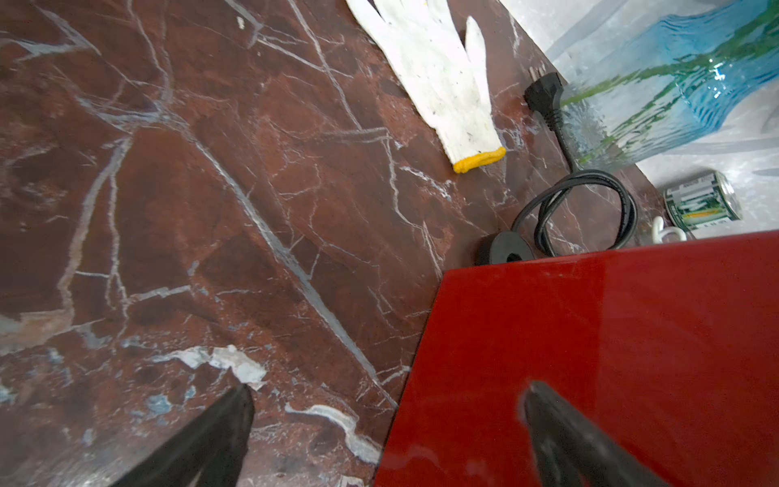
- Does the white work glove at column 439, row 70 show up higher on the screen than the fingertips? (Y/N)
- Y.
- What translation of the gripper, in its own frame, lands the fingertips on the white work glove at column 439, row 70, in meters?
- Right: 0.050 m, up: 0.108 m, forward: 0.242 m.
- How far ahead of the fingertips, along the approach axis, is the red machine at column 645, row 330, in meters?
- 0.023 m.
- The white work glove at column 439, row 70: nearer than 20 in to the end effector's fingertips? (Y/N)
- Y.
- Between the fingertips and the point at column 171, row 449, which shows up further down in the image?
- The point at column 171, row 449.
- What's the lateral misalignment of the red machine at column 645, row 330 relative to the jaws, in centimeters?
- Right: 10.7 cm.
